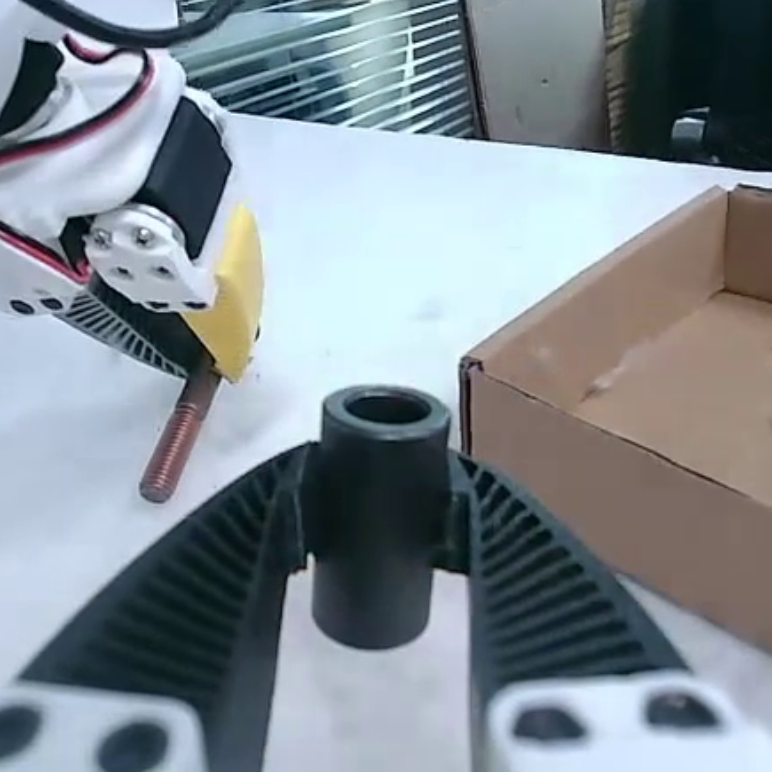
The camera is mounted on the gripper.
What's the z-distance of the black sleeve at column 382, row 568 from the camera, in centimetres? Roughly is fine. approximately 12 centimetres
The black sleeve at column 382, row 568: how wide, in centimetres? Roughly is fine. approximately 2 centimetres
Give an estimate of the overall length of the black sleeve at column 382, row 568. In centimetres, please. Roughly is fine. approximately 4 centimetres
